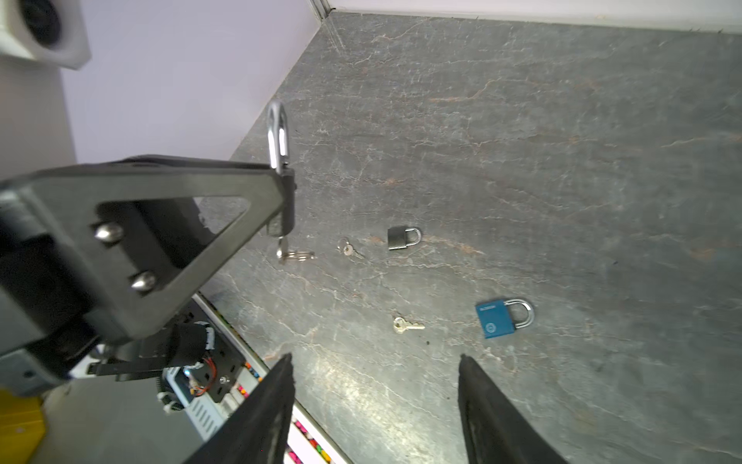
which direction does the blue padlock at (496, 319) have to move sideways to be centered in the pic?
left
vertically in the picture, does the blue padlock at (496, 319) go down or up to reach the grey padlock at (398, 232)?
up
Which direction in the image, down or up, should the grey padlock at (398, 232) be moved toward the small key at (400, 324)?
down
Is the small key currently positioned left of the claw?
no
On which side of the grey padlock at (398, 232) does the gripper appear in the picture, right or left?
left
